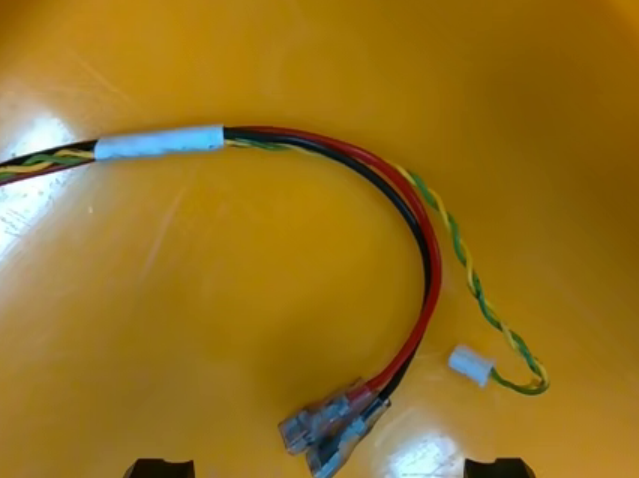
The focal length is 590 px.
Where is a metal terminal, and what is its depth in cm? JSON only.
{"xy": [329, 454], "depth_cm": 12.8}
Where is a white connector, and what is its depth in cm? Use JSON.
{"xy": [464, 361], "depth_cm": 12.4}
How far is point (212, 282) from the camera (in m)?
0.12
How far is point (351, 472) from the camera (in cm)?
13.6
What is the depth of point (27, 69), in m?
0.11
